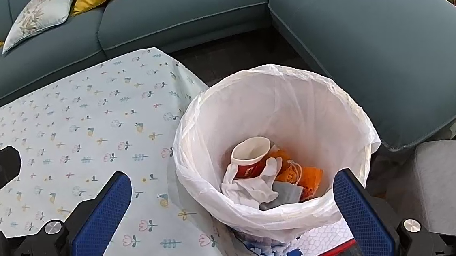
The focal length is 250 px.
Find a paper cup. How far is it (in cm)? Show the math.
Pixel: (248, 154)
Opposite edges: (251, 137), (251, 177)
Span in pixels = 177 - 137 = 40 px
Physical span ≈ 7.5 cm
Distance = focal length · physical span / span in pixels = 250 · 7.5 / 40 = 46.9 cm
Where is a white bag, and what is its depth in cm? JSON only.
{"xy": [293, 107], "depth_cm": 42.9}
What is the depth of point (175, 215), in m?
0.275
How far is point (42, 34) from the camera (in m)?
0.855
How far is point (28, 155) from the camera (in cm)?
36.3
